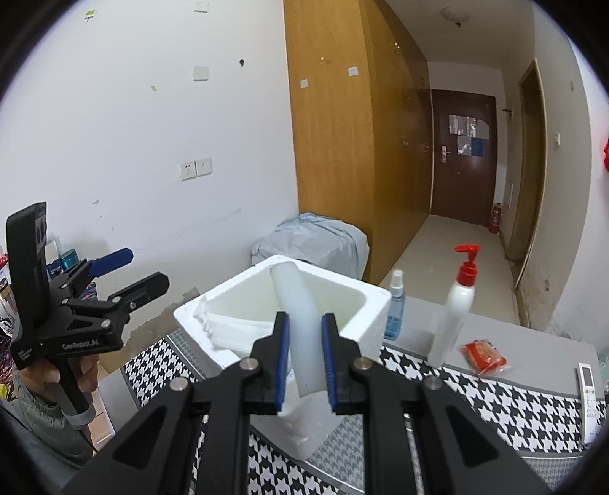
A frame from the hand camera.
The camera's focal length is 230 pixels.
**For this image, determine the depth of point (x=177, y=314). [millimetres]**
~224 millimetres.

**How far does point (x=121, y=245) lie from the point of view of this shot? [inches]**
~31.4 inches.

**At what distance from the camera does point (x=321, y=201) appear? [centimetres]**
~156.4 centimetres.

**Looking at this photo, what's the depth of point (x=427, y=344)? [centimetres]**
~34.9 centimetres.

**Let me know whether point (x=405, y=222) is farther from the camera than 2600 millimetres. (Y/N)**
N.

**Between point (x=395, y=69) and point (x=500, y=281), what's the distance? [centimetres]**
~203.4 centimetres.

